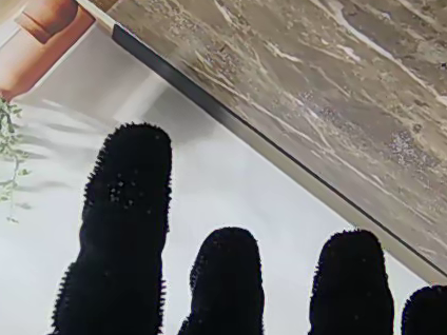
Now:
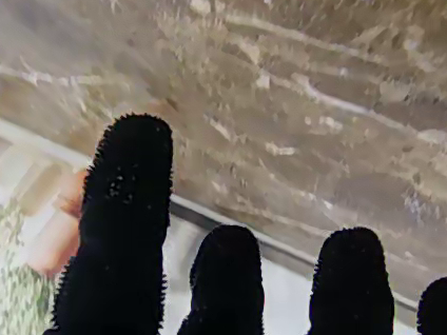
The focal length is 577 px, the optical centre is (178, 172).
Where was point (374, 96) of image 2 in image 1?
[409, 49]
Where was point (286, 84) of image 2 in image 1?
[314, 2]
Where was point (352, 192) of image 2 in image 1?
[343, 113]
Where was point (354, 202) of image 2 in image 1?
[342, 122]
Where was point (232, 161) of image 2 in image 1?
[225, 43]
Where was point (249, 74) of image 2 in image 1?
out of view
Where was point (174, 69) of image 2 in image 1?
out of view
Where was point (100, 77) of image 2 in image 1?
out of view
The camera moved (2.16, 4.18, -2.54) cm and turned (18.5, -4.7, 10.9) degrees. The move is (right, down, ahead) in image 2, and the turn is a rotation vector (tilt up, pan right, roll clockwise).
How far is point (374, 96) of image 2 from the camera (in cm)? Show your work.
Same point in image 1: (409, 49)
Lens distortion: small
With the camera's turn undone = (409, 49) rotated by (-18.5, 4.7, -10.9) degrees = (448, 189)
Disparity in y = 189 - 96 = 93 px
Pixels from centre = 189 - 172 = 17 px
Depth = (focal length * move down - pixels from centre * move ahead) / disparity = (577 * 4.18 - 17 * (-2.54)) / 93 = (2411.86 - (-43.18)) / 93 = 2455.04 / 93 = 26.4 cm
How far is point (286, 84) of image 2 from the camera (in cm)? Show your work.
Same point in image 1: (314, 2)
Lens distortion: small
With the camera's turn undone = (314, 2) rotated by (-18.5, 4.7, -10.9) degrees = (341, 164)
Disparity in y = 164 - 84 = 80 px
Pixels from centre = 164 - 172 = -8 px
Depth = (focal length * move down - pixels from centre * move ahead) / disparity = (577 * 4.18 - (-8) * (-2.54)) / 80 = (2411.86 - 20.32) / 80 = 2391.54 / 80 = 29.9 cm
